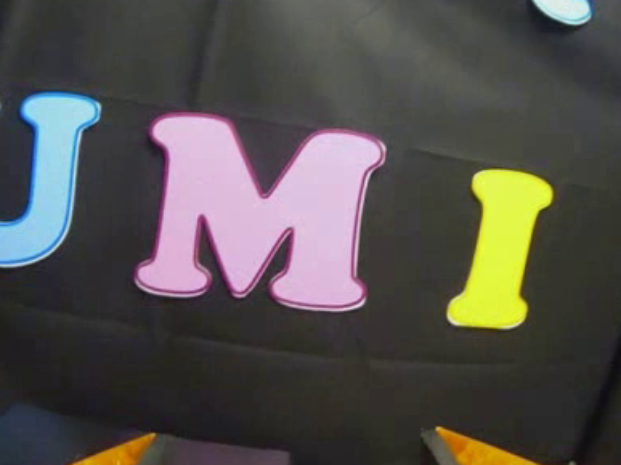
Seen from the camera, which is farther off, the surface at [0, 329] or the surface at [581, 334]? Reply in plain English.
The farther one is the surface at [581, 334].
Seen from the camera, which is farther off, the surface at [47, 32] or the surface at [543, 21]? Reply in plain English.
The farther one is the surface at [543, 21].
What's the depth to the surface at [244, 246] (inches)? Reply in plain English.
Looks like 31.3 in.
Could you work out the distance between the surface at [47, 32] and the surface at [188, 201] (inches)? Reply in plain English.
Looks like 15.6 in.
